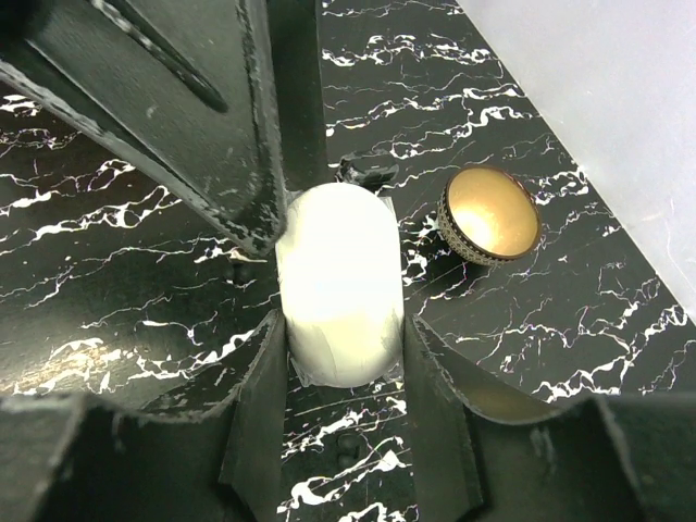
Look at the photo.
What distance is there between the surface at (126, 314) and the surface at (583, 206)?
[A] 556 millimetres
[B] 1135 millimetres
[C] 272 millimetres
A
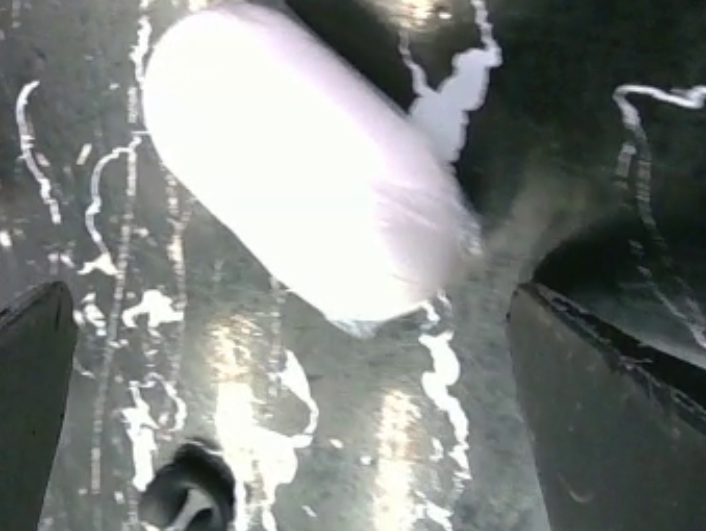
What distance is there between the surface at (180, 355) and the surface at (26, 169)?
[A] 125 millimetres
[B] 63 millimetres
B
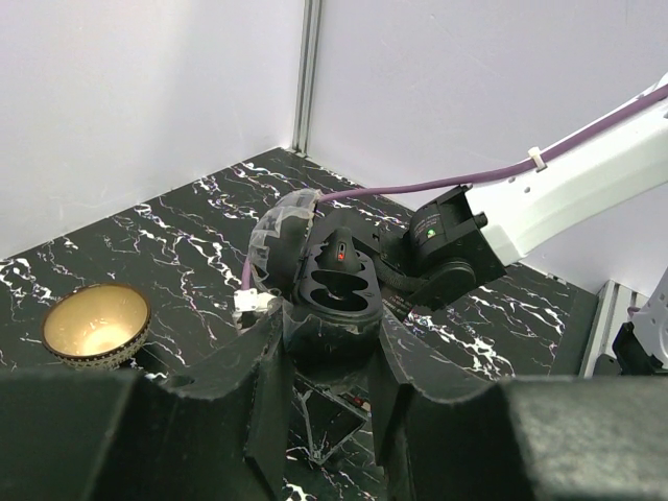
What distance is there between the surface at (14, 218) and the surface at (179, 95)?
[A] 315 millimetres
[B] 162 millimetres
A
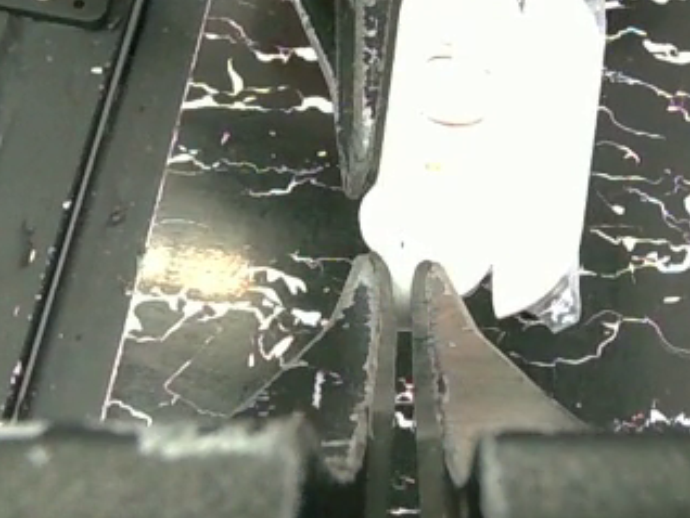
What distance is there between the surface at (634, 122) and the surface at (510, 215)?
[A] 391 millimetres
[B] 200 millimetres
A
